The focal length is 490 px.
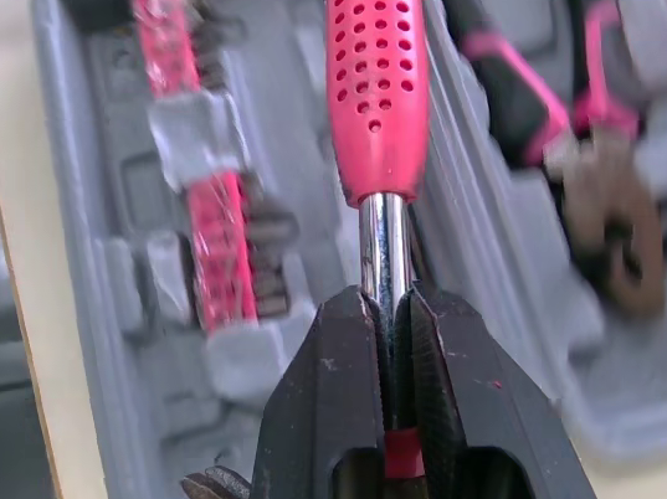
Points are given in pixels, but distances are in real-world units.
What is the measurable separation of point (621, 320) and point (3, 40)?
0.240 metres

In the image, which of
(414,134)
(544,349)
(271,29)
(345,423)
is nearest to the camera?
(345,423)

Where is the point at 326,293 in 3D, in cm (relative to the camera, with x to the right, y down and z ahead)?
(-0.2, 1.3, 14.5)

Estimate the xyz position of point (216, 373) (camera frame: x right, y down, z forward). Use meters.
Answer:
(-0.033, 0.035, 0.138)

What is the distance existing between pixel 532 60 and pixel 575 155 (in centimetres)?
4.0

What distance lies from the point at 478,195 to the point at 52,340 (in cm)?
14.4

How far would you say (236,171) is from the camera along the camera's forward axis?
156 millimetres

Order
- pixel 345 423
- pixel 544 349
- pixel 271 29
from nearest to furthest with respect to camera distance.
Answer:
pixel 345 423 → pixel 544 349 → pixel 271 29

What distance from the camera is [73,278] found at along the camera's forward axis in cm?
14.9

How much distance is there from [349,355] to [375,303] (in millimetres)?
24

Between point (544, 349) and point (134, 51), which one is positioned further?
point (134, 51)

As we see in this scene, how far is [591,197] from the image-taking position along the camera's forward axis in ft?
0.450

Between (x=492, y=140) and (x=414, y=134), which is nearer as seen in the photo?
(x=414, y=134)

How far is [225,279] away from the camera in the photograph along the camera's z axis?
14.4 centimetres

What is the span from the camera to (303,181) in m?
0.158

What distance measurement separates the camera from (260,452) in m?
0.060

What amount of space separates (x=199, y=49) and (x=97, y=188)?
0.059m

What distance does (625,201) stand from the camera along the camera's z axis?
0.447 feet

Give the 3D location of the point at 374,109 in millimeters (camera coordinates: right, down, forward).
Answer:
(8, -28, 99)

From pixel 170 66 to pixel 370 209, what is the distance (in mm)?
105

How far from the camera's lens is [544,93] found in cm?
14.7

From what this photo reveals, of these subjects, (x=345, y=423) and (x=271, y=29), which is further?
(x=271, y=29)

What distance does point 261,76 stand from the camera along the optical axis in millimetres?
170
